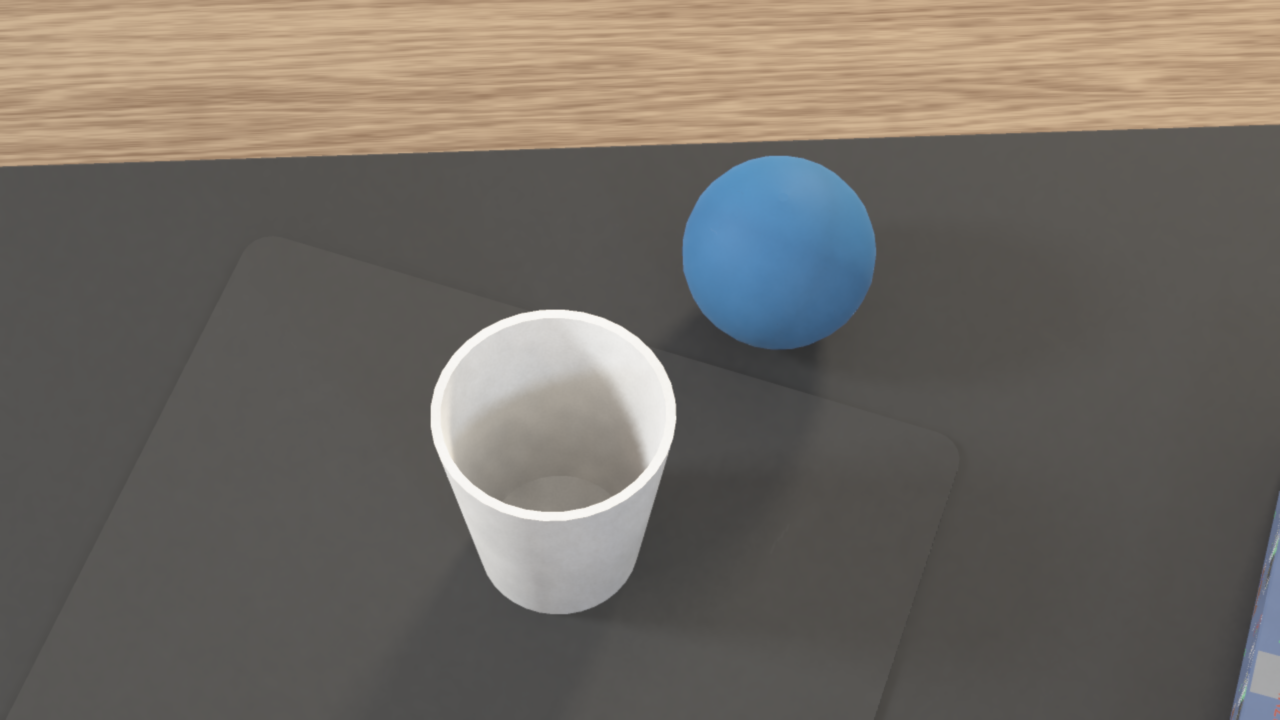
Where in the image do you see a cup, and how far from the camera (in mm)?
(555, 450), 964 mm

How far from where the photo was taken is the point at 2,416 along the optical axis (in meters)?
0.993

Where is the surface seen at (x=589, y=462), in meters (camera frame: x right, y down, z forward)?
(-0.017, 0.034, 0.966)

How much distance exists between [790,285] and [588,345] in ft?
0.264

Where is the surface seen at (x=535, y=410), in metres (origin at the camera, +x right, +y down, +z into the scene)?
(-0.034, 0.017, 0.946)

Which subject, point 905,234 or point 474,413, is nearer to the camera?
point 474,413

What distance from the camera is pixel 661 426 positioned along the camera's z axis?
35.47 inches

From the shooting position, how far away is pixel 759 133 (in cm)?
207.6

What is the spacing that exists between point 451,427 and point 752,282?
0.394 ft

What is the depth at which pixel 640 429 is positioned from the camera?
0.928 meters

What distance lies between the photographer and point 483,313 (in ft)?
3.326

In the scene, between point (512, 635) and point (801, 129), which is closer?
point (512, 635)

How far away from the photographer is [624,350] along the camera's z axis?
2.989 ft

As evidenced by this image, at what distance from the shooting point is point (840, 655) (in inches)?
37.16

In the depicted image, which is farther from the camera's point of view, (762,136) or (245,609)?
(762,136)

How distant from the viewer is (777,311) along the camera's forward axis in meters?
0.963

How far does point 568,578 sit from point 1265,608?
0.223 metres

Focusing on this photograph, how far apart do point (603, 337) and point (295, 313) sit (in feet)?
0.491
